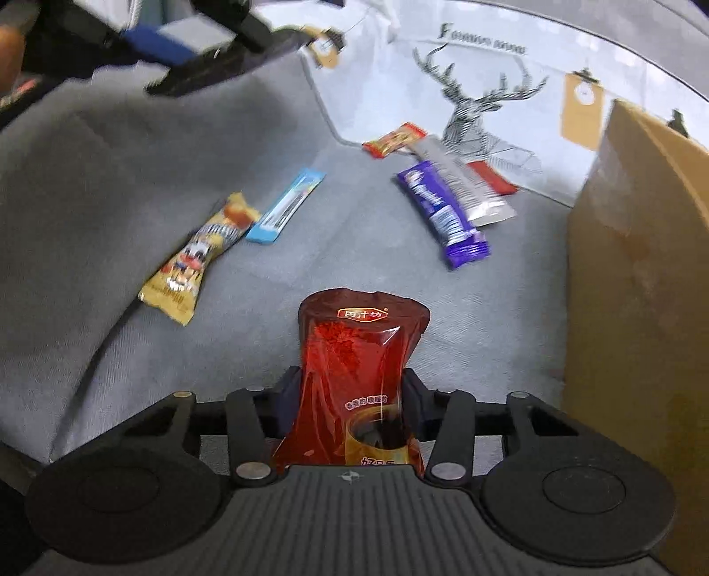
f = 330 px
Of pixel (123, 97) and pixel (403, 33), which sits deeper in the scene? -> Pixel (403, 33) is the farther one.
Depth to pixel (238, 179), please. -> It's 0.257 m away.
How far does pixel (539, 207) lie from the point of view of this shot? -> Close to 0.277 m.
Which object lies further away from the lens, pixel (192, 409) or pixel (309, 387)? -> pixel (309, 387)
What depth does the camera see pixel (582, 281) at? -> Approximately 0.197 m.
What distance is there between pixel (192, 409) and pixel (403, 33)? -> It comes to 0.529 m.
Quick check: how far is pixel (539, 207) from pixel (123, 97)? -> Roughly 0.355 m.
